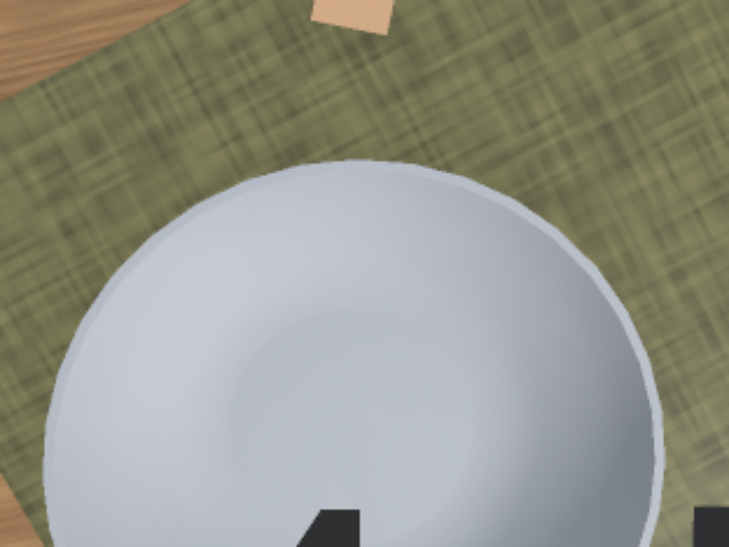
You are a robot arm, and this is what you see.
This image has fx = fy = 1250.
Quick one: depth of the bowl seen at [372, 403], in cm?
40.9
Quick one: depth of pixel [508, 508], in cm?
41.5
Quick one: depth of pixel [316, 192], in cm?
36.8
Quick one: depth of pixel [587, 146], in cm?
40.0
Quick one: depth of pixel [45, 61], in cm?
38.6
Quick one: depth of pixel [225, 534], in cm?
41.3
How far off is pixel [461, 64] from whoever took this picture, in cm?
39.2
